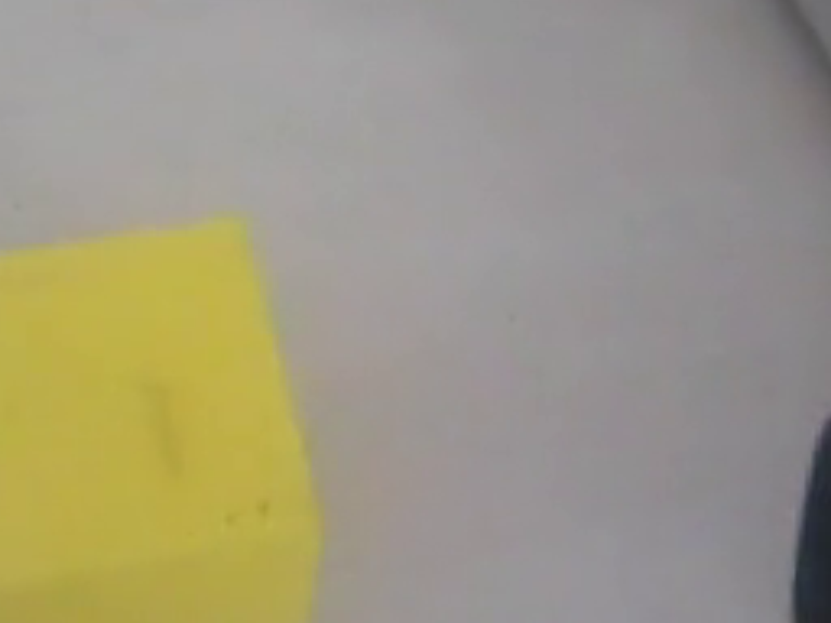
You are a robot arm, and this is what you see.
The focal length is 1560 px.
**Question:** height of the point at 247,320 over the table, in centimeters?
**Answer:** 5.9

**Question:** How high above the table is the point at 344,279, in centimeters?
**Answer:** 0.0

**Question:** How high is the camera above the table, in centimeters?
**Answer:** 29.0

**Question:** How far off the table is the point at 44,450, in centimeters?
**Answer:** 5.8

